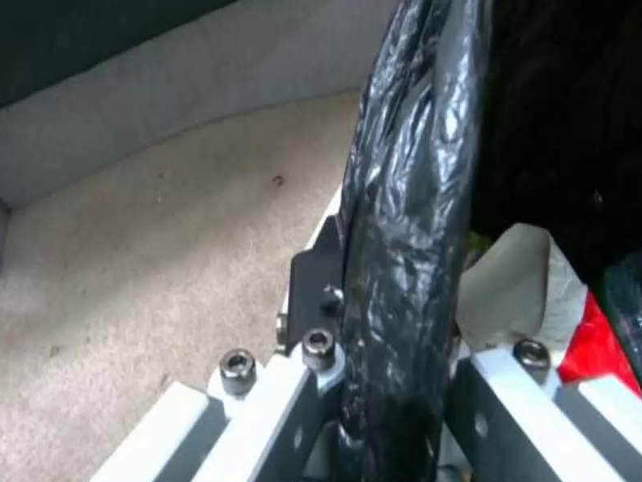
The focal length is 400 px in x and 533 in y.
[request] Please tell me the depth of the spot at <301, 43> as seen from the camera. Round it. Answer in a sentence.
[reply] In camera coordinates, the spot at <301, 43> has a depth of 56 centimeters.
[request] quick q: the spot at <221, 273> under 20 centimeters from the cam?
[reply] No.
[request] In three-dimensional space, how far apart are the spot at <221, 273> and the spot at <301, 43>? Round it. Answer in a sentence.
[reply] The estimated distance from the spot at <301, 43> to the spot at <221, 273> is 27 centimeters.
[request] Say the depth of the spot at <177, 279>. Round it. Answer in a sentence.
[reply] The camera is separated from the spot at <177, 279> by 48 centimeters.
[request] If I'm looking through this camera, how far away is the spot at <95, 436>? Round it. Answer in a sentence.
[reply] The estimated depth of the spot at <95, 436> from the camera is 40 centimeters.
